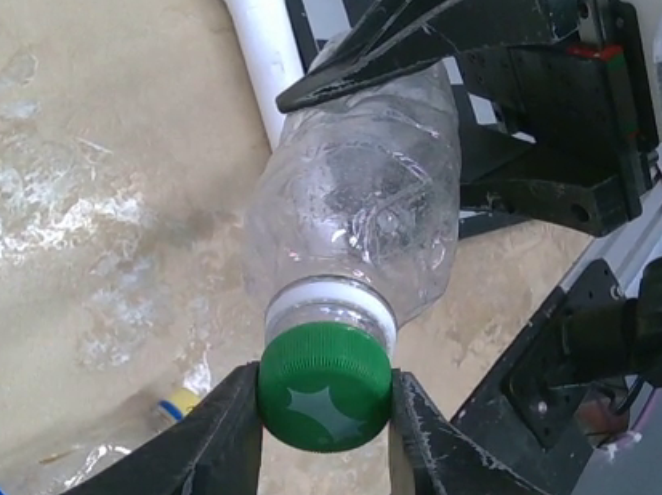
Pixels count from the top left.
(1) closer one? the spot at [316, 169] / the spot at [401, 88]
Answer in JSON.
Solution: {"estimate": "spot at [316, 169]"}
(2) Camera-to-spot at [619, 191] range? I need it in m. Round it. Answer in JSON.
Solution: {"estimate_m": 0.21}
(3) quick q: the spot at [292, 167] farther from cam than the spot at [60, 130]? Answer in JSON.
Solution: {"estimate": false}
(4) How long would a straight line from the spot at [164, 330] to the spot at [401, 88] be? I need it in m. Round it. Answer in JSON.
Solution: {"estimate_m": 0.20}
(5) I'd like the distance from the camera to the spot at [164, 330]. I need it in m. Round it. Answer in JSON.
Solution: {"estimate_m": 0.34}
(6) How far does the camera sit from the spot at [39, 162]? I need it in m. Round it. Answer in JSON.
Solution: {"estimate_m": 0.33}
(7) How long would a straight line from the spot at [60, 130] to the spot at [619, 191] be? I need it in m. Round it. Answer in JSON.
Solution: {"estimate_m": 0.28}
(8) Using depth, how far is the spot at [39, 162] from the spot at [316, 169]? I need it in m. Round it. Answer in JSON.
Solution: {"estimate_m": 0.21}
